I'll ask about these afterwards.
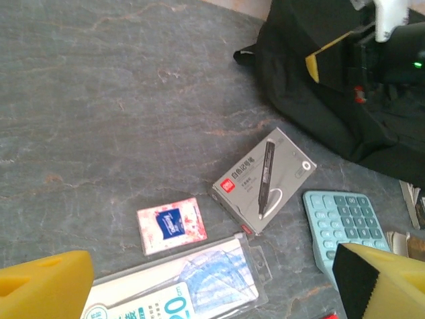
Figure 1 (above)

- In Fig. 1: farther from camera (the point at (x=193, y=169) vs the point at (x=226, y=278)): point at (x=193, y=169)
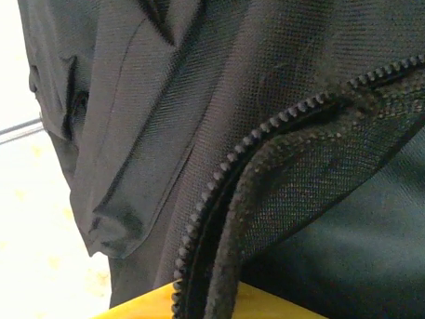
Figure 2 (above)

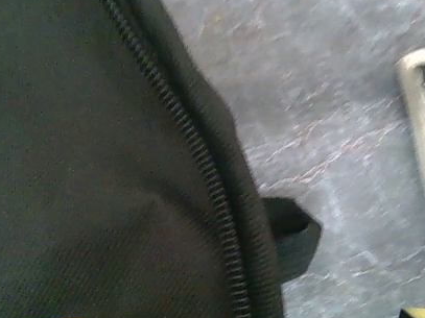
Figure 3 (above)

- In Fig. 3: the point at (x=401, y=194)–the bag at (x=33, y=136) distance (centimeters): 17.5
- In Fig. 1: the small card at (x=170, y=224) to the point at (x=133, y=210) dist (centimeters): 5.8
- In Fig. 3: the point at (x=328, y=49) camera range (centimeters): 21.6
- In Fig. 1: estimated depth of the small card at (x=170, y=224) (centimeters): 31.1
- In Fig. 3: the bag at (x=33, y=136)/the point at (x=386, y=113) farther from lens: point at (x=386, y=113)
